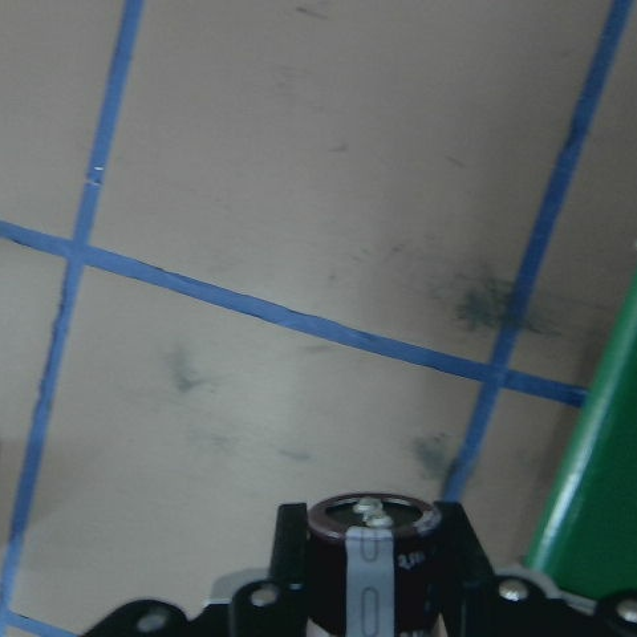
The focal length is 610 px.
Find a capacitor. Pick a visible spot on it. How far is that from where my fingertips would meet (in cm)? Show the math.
Where the fingertips would meet: pixel (368, 541), depth ≈ 16.0 cm
Capacitor: pixel (372, 540), depth ≈ 12.5 cm
Ahead = object depth - fingertip depth = 12.5 - 16.0 = -3.5 cm
Right of the fingertips ≈ -0.2 cm
Down from the fingertips ≈ -1.3 cm
Distance = √(ahead² + right² + down²) = √((-3.5)² + (-0.2)² + (-1.3)²) = 3.7 cm
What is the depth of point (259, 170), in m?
0.330
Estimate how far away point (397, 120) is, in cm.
31.8
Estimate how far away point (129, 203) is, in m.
0.340
